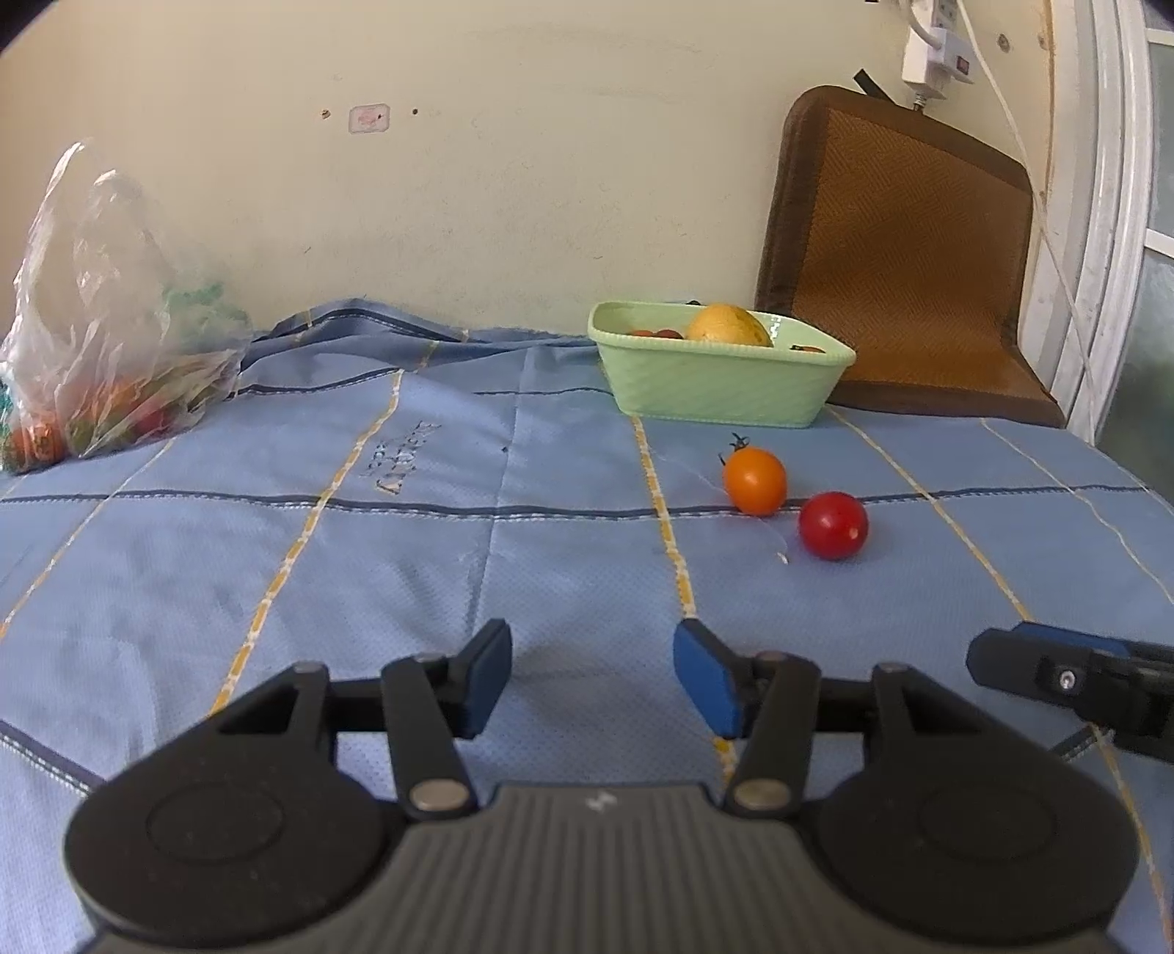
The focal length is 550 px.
Question: Viewed in portrait after an anticlockwise quarter-turn, does the blue cloth at (367,558) lie toward the top or bottom?
Answer: Bottom

Question: If objects were handed over in order from the top of the image to the bottom, which of the red tomato at (834,525) or the yellow fruit at (728,325) would be handed over last?
Answer: The red tomato

Question: Should the robot plan a narrower path for the pale green basket at (719,385) than for the orange tomato at (755,480)?
Answer: No

